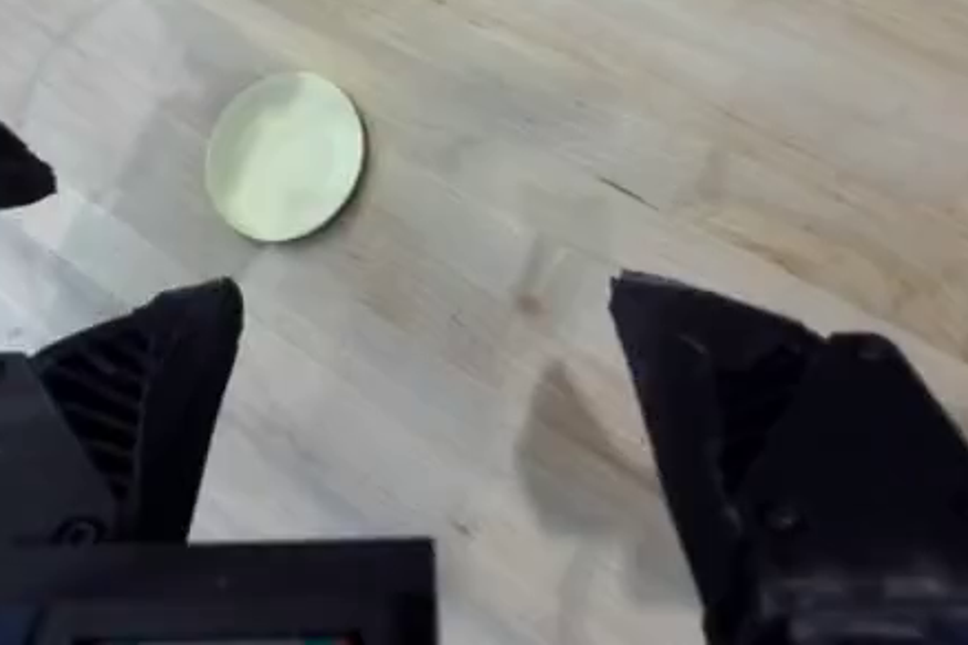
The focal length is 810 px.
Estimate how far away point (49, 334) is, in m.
0.573
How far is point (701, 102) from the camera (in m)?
0.456
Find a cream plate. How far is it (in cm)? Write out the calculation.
Location: (286, 157)
Edges: (224, 218), (346, 96)
Apparent size = √((346 - 224)² + (218 - 96)²) = 173 px
Physical size ≈ 11.5 cm
Distance from the camera = focal length · physical size / apparent size = 810 · 11.5 / 173 = 53.8 cm
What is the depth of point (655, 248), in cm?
44.8
